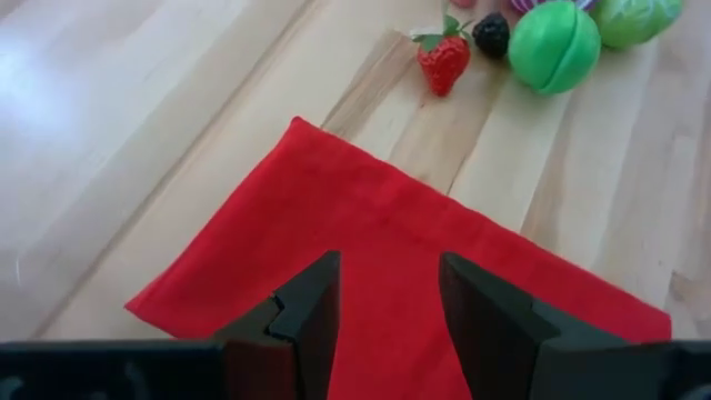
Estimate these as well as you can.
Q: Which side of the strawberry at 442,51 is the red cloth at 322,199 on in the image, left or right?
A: Left
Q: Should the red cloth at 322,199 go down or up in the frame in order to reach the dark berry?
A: Up
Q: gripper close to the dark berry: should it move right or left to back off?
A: Left
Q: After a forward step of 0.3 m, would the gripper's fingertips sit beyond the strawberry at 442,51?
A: Yes
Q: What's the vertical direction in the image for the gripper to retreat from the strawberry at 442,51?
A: Down
